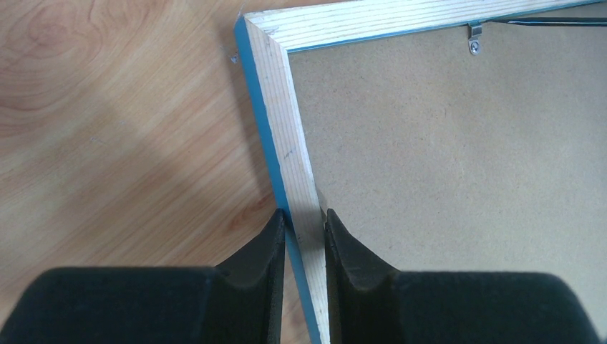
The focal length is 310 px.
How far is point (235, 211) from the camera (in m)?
0.144
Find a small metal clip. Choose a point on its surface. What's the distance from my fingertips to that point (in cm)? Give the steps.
Where the fingertips would meet: at (307, 213), depth ≈ 14.9 cm
Small metal clip: at (474, 25), depth ≈ 16.9 cm
Forward = object depth − fingertip depth = 16.9 − 14.9 = 2.0 cm
Right of the fingertips ≈ 9.2 cm
Down from the fingertips ≈ -10.1 cm
Total distance = √(forward² + right² + down²) = √(2.0² + 9.2² + (-10.1)²) = 13.8 cm
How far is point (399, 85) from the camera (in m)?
0.161
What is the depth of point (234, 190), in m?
0.142
